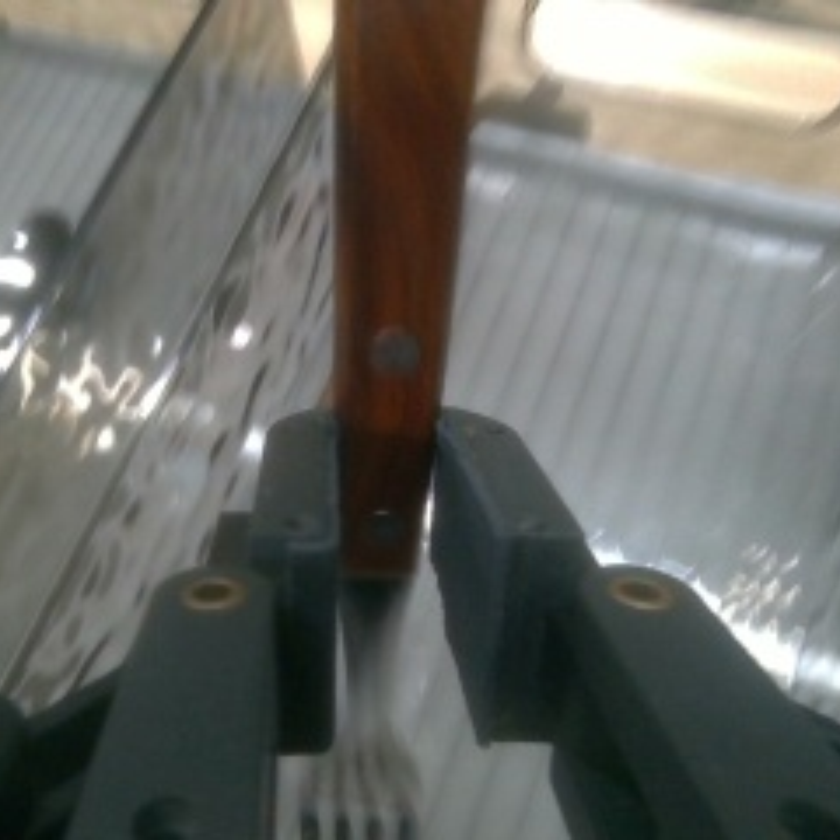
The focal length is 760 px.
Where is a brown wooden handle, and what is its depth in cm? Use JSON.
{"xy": [404, 40], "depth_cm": 7.4}
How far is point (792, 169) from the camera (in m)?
0.21
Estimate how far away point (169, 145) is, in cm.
19.4
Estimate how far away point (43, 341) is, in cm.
17.1
